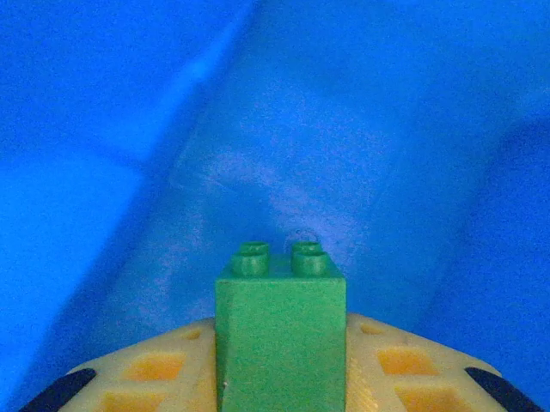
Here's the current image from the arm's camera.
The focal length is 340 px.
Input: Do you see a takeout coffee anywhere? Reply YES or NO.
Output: NO
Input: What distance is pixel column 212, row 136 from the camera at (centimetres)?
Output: 13.9 centimeters
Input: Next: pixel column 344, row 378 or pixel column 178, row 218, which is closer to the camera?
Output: Pixel column 344, row 378
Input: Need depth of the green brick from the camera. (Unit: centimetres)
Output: 7.6 centimeters
